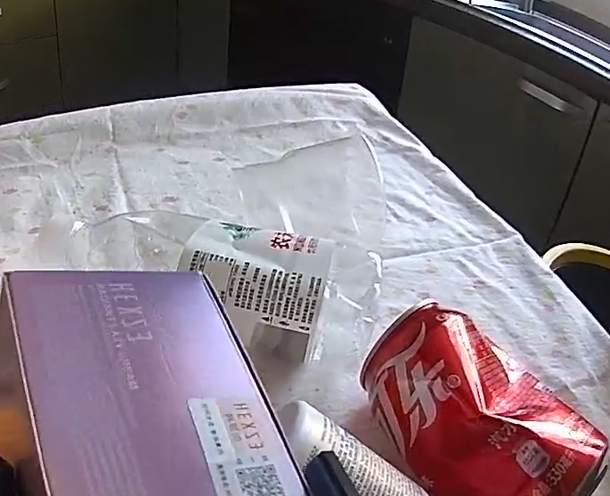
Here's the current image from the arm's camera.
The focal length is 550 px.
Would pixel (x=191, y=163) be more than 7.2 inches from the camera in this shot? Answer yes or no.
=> Yes.
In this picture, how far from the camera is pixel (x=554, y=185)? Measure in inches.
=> 34.5 inches.
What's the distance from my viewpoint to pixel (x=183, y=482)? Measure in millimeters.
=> 92 millimeters.
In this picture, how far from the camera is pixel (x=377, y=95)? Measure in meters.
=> 1.131 meters.
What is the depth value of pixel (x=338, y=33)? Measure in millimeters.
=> 1149 millimeters.
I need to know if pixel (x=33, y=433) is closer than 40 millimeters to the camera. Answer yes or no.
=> No.
